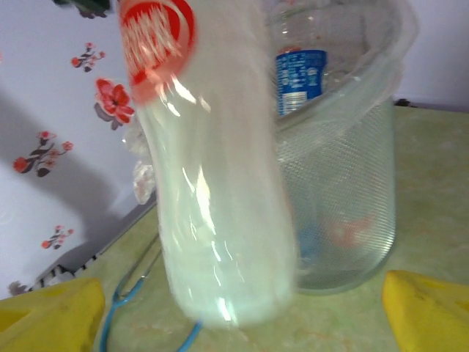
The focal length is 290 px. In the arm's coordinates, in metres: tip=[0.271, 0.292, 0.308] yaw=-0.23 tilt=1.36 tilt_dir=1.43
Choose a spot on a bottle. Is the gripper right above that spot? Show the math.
Bottle: pixel (198, 65)
Spot straight below the gripper: below the picture
Error right in the picture ≈ 0.012 m
Error up in the picture ≈ 0.043 m
Picture right, in the arm's axes = (cos(yaw), sin(yaw)) = (cos(-0.23), sin(-0.23)) = (0.974, -0.228)
Picture up, in the arm's axes = (-sin(yaw), cos(yaw)) = (0.228, 0.974)
Move = error right × picture right + error up × picture up = 0.012 × (0.974, -0.228) + 0.043 × (0.228, 0.974) = (0.021, 0.039) m
New position = tip + move = (0.271, 0.292) + (0.021, 0.039) = (0.292, 0.331) m
Length of the move = √(0.021² + 0.039²) = 0.044 m
Lined up (within 0.02 m)? 0.044 ≥ 0.02, so no
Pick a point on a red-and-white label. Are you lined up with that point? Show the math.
Red-and-white label: pixel (158, 33)
Spot straight below the gripper: below the picture
Error right in the picture ≈ 0.003 m
Error up in the picture ≈ 0.047 m
Picture right, in the arm's axes = (cos(yaw), sin(yaw)) = (cos(-0.23), sin(-0.23)) = (0.974, -0.228)
Picture up, in the arm's axes = (-sin(yaw), cos(yaw)) = (0.228, 0.974)
Move = error right × picture right + error up × picture up = 0.003 × (0.974, -0.228) + 0.047 × (0.228, 0.974) = (0.014, 0.045) m
New position = tip + move = (0.271, 0.292) + (0.014, 0.045) = (0.285, 0.337) m
Length of the move = √(0.014² + 0.045²) = 0.047 m
Lined up (within 0.02 m)? 0.047 ≥ 0.02, so no
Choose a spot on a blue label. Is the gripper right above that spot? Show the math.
Blue label: pixel (300, 69)
Spot straight below the gripper: below the picture
Error right in the picture ≈ 0.058 m
Error up in the picture ≈ 0.249 m
Picture right, in the arm's axes = (cos(yaw), sin(yaw)) = (cos(-0.23), sin(-0.23)) = (0.974, -0.228)
Picture up, in the arm's axes = (-sin(yaw), cos(yaw)) = (0.228, 0.974)
Move = error right × picture right + error up × picture up = 0.058 × (0.974, -0.228) + 0.249 × (0.228, 0.974) = (0.113, 0.229) m
New position = tip + move = (0.271, 0.292) + (0.113, 0.229) = (0.384, 0.521) m
Length of the move = √(0.113² + 0.229²) = 0.255 m
Lined up (within 0.02 m)? 0.255 ≥ 0.02, so no
